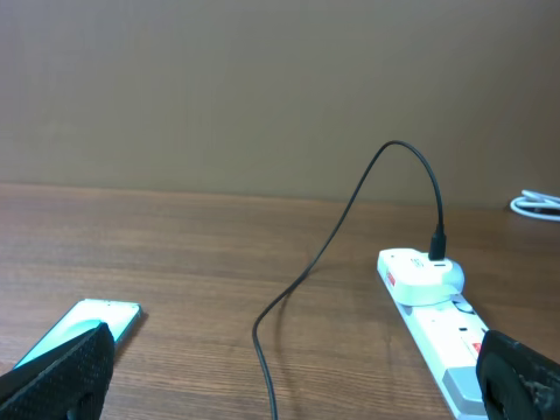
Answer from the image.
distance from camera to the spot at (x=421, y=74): 54.1 cm
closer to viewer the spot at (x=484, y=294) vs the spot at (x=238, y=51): the spot at (x=484, y=294)
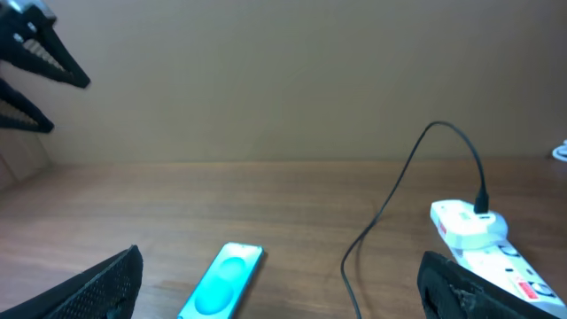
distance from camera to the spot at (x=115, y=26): 67.0 cm
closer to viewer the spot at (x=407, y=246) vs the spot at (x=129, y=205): the spot at (x=407, y=246)
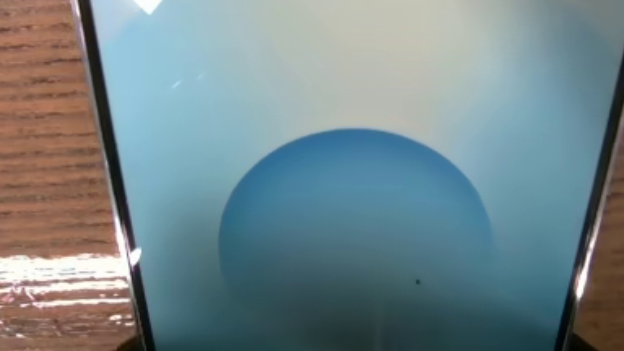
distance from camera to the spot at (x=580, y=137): 7.0 cm
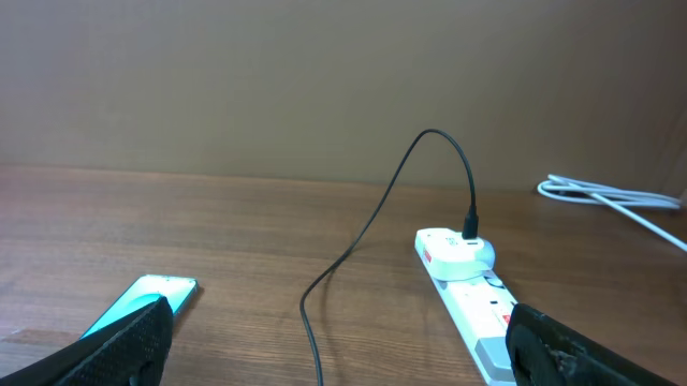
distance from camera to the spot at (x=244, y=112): 60.7 cm
